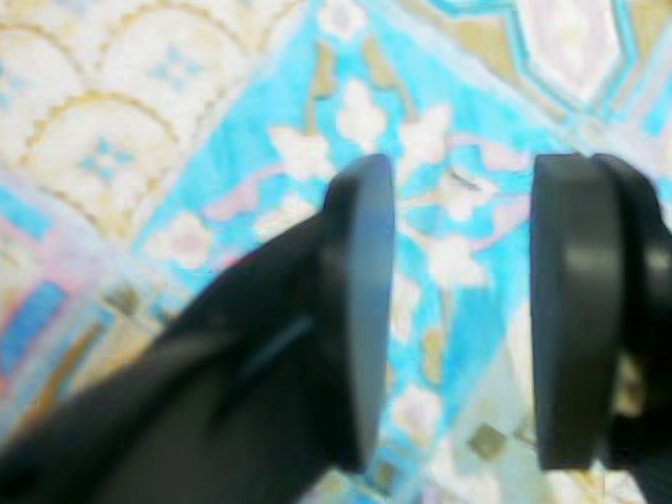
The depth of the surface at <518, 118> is 19 cm.
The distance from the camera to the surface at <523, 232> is 19 cm.
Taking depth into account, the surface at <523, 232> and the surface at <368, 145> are 5 cm apart.
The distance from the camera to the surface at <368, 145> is 19 cm.
